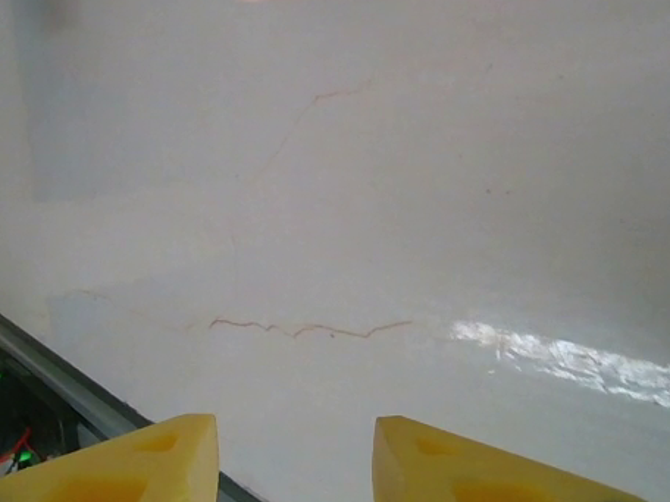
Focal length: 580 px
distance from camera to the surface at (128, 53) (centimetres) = 22.8
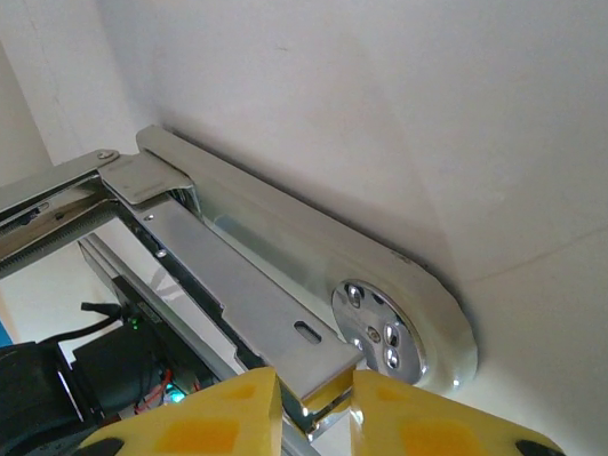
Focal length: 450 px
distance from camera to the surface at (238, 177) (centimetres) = 14.0
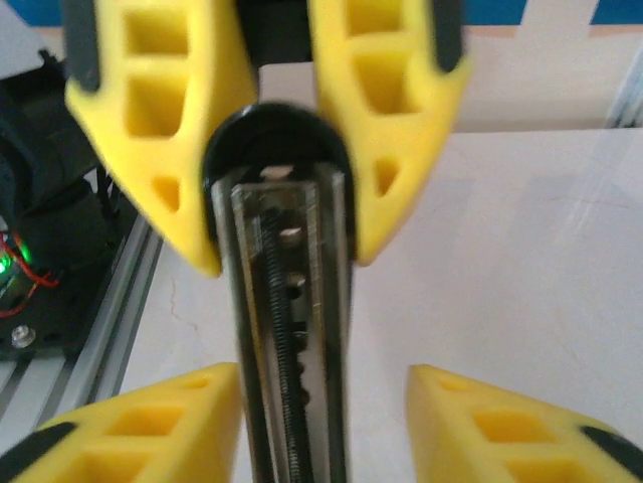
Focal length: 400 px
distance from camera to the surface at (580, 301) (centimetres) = 30.8
